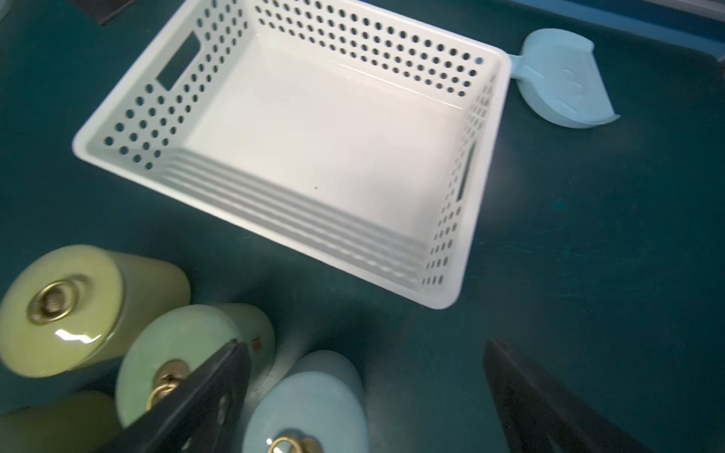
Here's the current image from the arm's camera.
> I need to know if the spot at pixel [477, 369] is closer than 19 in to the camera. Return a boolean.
True
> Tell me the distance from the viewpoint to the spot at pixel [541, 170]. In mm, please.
About 330 mm.
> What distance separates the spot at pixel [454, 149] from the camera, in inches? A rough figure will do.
About 13 in.
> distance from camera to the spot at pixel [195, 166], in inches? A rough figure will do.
About 12 in.
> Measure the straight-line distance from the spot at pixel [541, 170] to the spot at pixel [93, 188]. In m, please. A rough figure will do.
About 0.54 m.
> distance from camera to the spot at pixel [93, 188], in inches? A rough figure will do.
About 11 in.
